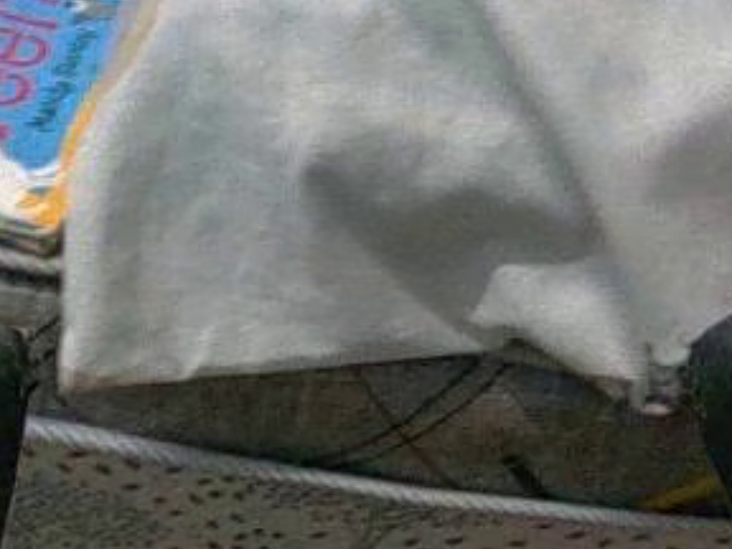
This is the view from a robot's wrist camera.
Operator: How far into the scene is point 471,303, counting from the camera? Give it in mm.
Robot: 344 millimetres.
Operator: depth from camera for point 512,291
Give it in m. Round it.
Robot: 0.34 metres.
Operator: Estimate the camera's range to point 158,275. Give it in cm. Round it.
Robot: 33 centimetres.
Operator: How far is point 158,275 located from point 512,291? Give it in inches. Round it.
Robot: 4 inches.
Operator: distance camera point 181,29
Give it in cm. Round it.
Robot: 31 centimetres.
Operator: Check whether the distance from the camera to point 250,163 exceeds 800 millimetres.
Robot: Nope.
